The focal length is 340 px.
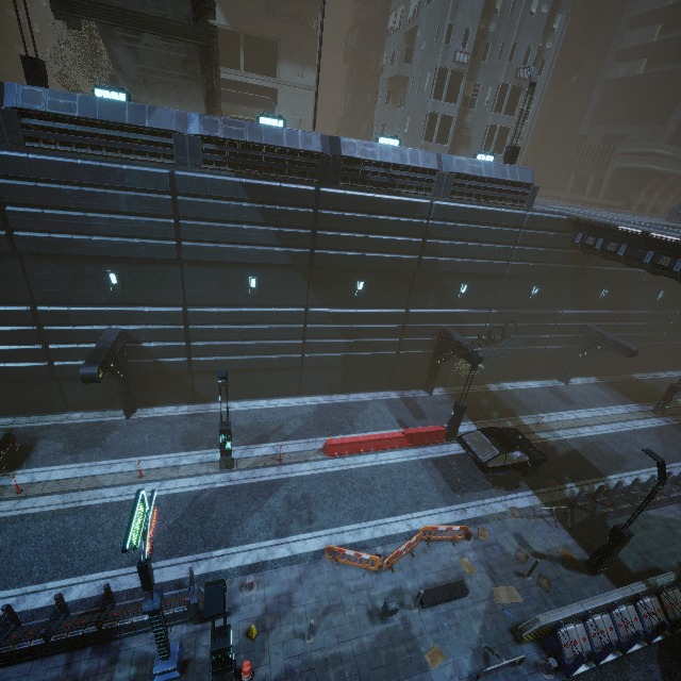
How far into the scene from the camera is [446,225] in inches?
709

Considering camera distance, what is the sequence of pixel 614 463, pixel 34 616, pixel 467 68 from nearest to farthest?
pixel 34 616 < pixel 614 463 < pixel 467 68

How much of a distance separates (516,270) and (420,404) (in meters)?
10.1

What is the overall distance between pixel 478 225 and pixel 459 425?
11031 millimetres

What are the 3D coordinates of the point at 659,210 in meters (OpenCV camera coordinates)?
(38.40, -15.71, 41.03)

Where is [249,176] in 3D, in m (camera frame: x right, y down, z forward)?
(-3.97, -7.17, 14.84)

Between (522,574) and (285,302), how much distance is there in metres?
15.6

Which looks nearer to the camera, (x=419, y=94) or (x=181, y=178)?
(x=181, y=178)

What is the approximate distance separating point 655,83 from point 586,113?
23.2 ft

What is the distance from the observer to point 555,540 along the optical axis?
1466cm

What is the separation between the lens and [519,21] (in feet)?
87.9

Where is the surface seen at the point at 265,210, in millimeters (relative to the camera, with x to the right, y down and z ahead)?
(-3367, -5850, 15281)

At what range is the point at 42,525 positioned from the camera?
1255cm

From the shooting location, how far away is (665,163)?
36406 millimetres

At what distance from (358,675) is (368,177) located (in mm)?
18678

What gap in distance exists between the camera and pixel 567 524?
1543 centimetres

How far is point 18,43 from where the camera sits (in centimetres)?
3562

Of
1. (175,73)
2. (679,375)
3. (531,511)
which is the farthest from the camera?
(679,375)

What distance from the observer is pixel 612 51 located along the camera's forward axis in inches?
1547

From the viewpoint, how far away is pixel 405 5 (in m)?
30.7

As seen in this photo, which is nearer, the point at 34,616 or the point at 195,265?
the point at 34,616

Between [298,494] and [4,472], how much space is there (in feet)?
40.1
